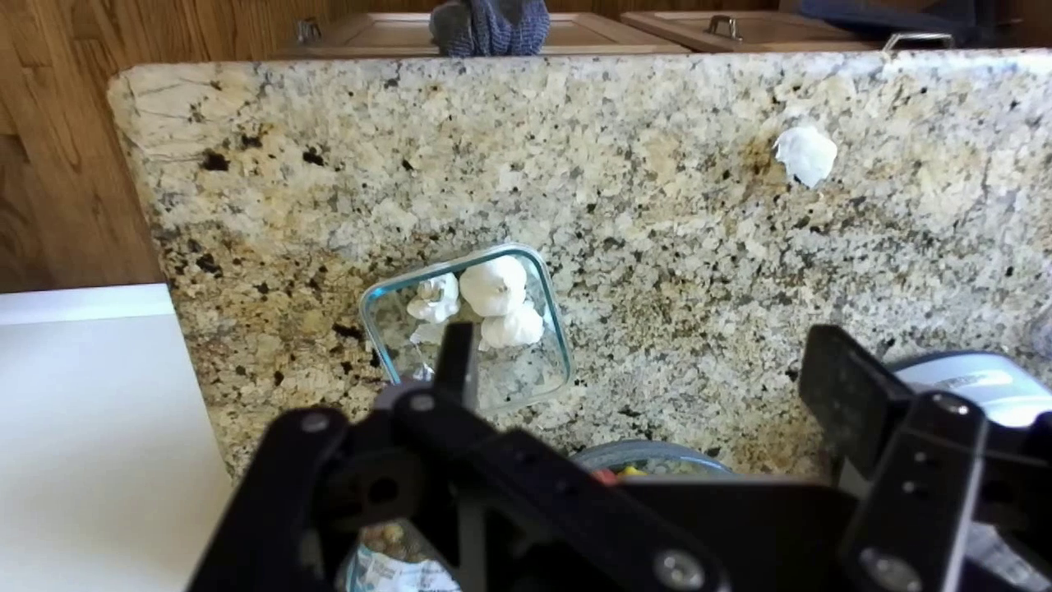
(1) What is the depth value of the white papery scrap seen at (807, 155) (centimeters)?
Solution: Roughly 54.3 cm.
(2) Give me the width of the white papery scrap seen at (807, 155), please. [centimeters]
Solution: My estimate is 5.7 cm.
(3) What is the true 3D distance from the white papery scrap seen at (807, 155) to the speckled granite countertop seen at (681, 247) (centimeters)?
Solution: It's about 13.6 cm.
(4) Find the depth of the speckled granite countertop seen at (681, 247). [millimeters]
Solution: The speckled granite countertop seen at (681, 247) sits about 585 mm away.
